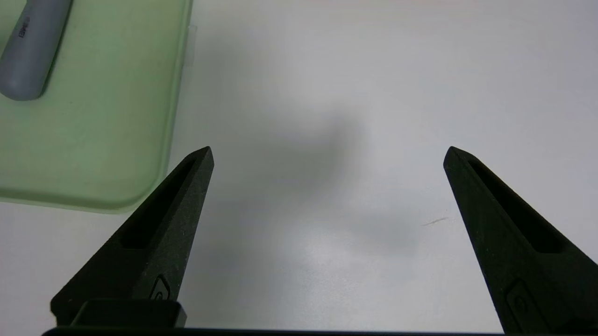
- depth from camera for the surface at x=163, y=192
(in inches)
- ~3.5 inches
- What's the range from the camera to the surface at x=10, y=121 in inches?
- ~8.2 inches
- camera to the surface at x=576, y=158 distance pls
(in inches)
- ~9.3 inches
